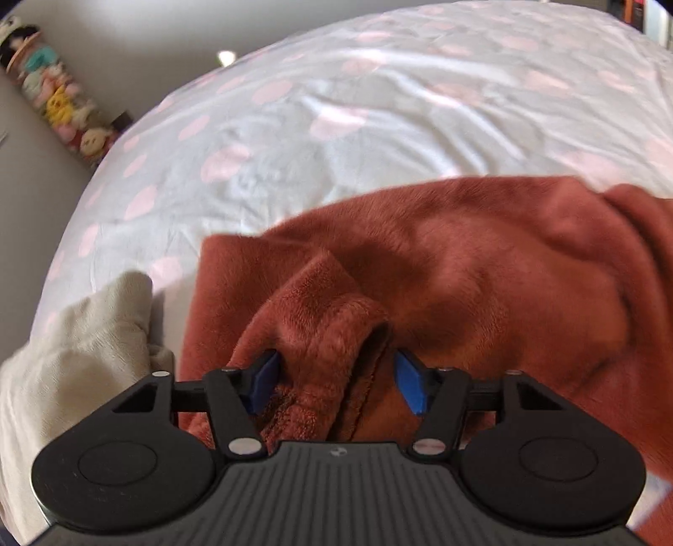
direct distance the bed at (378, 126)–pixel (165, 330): 12 in
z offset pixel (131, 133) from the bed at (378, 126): 14 in
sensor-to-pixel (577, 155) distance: 9 in
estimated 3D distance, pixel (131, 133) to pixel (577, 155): 37 in
